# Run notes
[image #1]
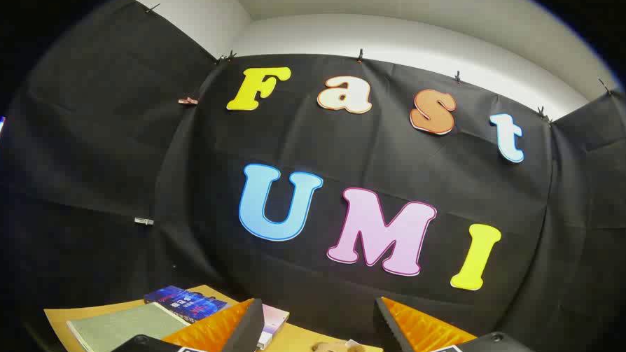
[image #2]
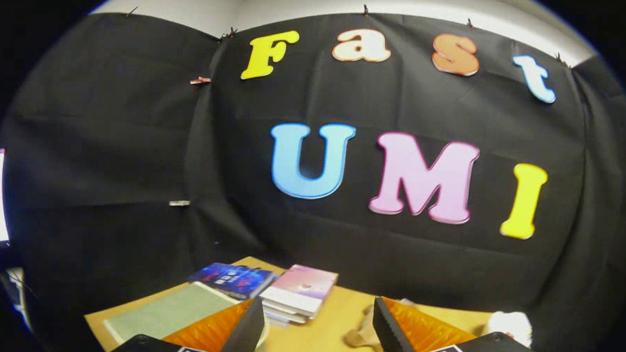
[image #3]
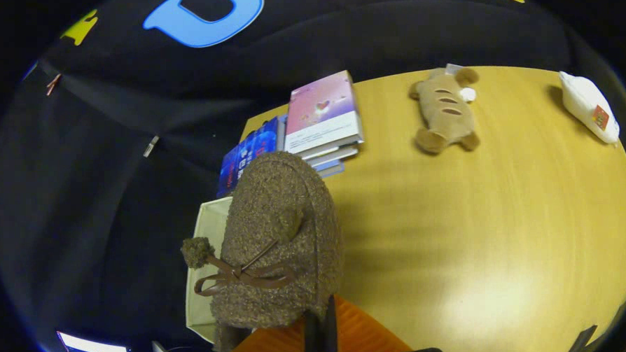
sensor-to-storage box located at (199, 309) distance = 32.1 centimetres.
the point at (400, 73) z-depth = 61.0 centimetres.
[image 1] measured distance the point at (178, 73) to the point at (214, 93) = 31.2 centimetres.
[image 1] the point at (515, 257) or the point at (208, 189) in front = The point at (515, 257).
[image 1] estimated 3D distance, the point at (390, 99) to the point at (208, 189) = 97.2 centimetres.
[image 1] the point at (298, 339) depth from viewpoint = 58.0 centimetres.
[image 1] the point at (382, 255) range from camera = 76.3 centimetres.
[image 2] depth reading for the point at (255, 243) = 107.5 centimetres.
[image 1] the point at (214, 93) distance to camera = 125.9 centimetres.
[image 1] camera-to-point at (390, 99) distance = 89.8 centimetres.
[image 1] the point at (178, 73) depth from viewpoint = 110.9 centimetres.
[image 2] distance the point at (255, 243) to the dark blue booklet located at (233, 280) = 44.5 centimetres.
